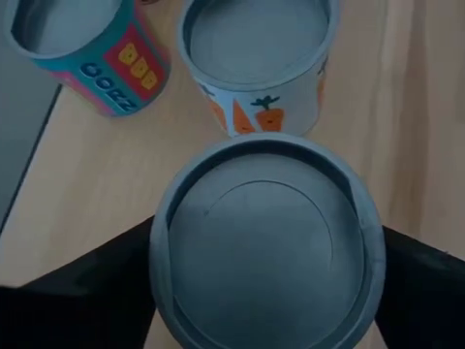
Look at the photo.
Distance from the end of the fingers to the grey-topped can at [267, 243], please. 0.023 m
